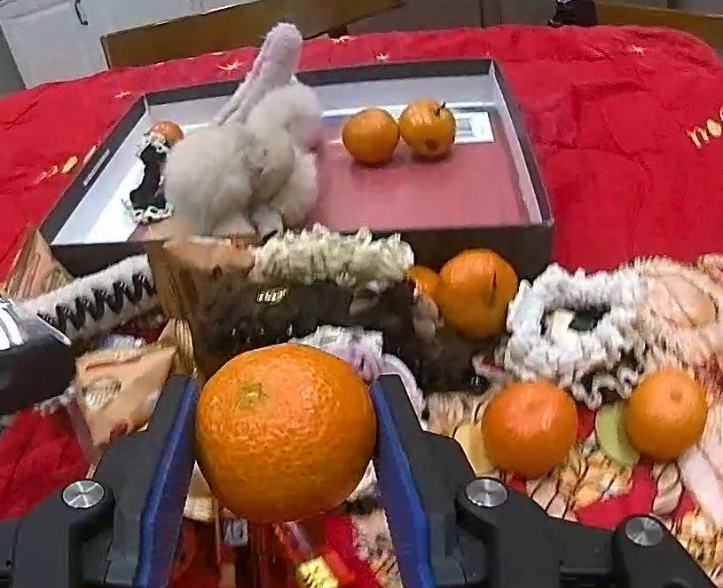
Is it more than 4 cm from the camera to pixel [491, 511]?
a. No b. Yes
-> b
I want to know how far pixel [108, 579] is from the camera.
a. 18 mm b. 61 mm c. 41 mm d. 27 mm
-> b
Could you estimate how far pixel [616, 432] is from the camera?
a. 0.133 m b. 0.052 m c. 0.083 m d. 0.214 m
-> d
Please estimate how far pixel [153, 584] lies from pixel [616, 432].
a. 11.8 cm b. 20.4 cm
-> b
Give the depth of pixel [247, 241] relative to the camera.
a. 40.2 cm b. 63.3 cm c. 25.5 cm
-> c
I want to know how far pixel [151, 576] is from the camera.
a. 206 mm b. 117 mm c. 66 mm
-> c
